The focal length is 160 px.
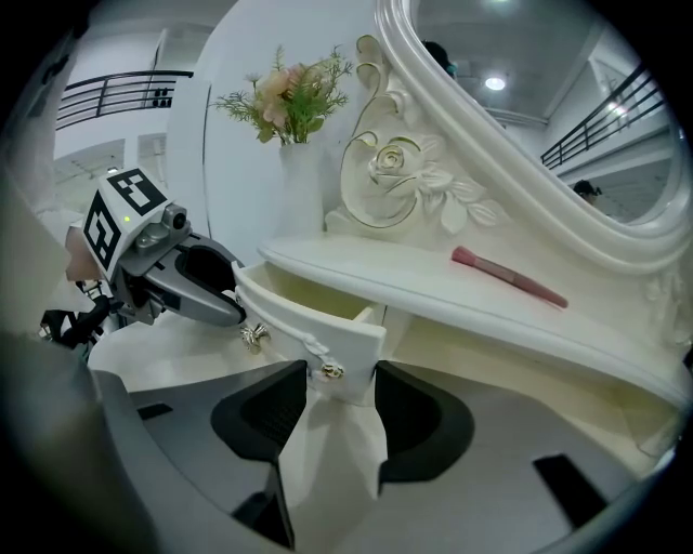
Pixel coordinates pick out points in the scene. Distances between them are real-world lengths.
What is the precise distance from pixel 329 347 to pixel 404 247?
159 millimetres

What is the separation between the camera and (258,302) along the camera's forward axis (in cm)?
11.0

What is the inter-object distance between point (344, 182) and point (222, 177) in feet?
2.490

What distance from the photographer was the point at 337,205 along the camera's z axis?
27.7 centimetres

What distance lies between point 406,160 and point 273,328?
204mm

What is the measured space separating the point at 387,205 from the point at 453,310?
166mm

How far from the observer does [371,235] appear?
228 mm

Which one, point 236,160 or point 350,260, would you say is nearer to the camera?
point 350,260

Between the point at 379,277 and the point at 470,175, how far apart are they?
0.519 ft

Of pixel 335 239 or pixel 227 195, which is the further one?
pixel 227 195

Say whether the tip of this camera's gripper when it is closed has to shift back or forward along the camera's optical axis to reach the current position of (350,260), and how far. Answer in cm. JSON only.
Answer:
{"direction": "forward", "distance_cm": 3.4}

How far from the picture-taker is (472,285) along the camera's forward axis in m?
0.105

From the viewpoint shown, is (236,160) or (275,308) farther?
(236,160)

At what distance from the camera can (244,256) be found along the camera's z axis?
2.077ft

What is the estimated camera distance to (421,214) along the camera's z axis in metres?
0.178

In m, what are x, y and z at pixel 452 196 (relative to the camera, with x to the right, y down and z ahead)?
(0.119, -0.094, 0.150)

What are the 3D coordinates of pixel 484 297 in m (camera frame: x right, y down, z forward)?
(0.092, 0.010, 0.088)

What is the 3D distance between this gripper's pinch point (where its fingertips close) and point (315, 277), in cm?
5.9

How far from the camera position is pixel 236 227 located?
60.6cm

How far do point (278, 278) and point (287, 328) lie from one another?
0.069m

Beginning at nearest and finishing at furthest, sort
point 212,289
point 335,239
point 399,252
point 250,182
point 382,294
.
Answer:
point 382,294
point 212,289
point 399,252
point 335,239
point 250,182

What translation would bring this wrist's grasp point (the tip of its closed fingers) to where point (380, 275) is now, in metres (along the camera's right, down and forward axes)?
(0.032, -0.057, 0.003)

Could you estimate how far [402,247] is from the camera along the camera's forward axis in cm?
19.6

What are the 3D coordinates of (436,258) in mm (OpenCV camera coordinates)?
(100, -25, 162)

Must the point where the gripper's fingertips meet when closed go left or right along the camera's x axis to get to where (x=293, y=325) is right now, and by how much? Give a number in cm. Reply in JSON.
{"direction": "left", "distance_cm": 2.4}

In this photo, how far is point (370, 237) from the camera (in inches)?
9.07

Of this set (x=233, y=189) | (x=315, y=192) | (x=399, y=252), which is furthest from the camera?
(x=233, y=189)
